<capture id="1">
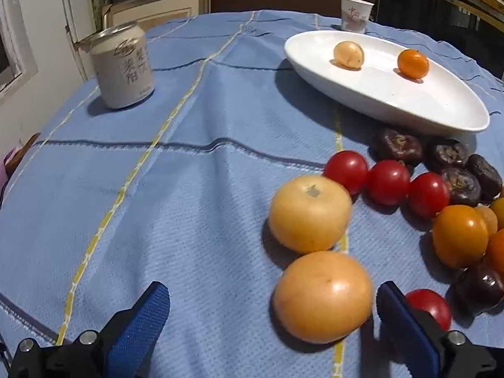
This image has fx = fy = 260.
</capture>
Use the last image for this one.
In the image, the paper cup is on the right.
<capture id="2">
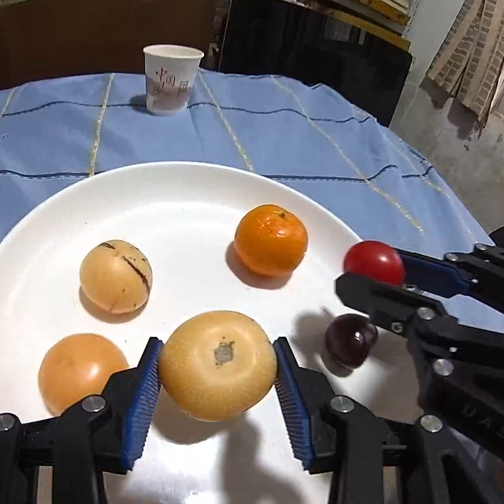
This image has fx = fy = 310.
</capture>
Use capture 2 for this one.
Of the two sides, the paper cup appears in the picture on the left.
